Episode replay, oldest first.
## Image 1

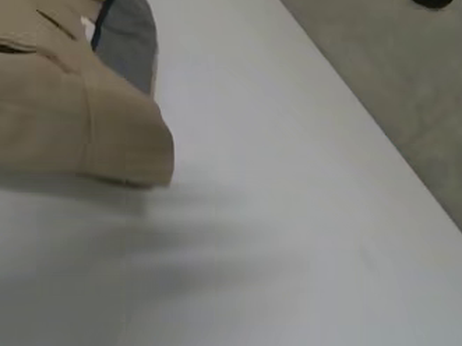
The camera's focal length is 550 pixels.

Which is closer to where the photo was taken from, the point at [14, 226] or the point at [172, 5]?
The point at [14, 226]
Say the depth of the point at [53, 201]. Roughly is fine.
23 centimetres
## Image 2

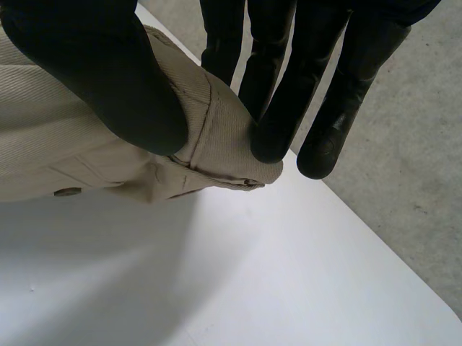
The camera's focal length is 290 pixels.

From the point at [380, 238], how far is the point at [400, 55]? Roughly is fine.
40 centimetres
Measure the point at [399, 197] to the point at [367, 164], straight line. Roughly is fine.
10 centimetres
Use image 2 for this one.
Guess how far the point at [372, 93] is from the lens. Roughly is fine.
61 centimetres
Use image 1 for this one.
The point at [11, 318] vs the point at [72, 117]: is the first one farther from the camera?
No
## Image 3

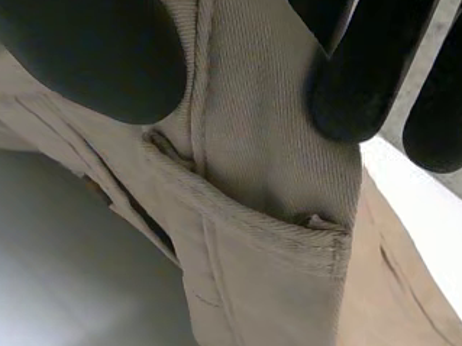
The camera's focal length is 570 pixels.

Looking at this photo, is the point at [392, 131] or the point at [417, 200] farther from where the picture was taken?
The point at [392, 131]
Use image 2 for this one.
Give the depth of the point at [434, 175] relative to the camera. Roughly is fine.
58 centimetres
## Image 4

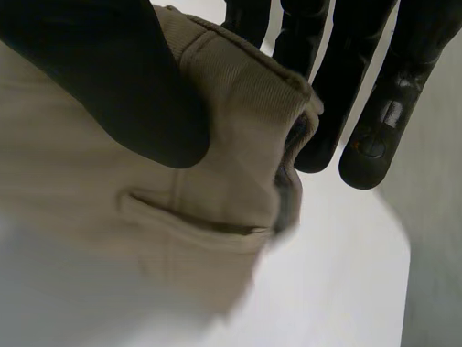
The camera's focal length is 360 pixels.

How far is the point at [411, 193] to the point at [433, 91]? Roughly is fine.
18 centimetres
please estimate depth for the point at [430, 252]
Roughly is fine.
63 centimetres
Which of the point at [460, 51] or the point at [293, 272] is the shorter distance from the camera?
The point at [293, 272]
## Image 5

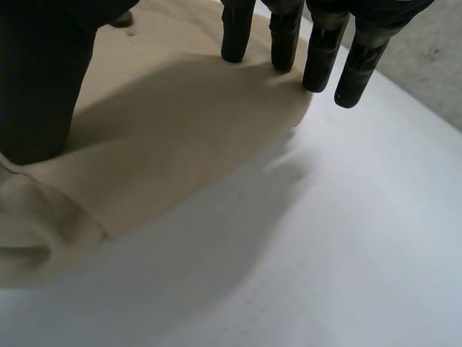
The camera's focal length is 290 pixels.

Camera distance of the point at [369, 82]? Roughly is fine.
47 centimetres
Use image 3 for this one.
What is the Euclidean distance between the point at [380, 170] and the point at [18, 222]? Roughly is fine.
43 centimetres
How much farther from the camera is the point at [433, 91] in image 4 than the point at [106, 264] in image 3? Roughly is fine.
26 centimetres
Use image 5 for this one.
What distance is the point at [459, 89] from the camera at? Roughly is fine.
49 centimetres
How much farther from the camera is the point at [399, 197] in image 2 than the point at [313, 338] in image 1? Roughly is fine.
33 centimetres
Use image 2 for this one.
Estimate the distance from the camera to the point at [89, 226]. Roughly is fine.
26 centimetres
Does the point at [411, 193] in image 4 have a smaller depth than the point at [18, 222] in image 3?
No
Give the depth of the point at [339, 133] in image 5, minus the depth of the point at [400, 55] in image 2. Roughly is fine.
-28 centimetres
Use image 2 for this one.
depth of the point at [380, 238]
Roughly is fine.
66 centimetres
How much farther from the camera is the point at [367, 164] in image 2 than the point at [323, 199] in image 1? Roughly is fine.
22 centimetres
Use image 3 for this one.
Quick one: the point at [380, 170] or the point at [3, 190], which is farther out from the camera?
The point at [380, 170]
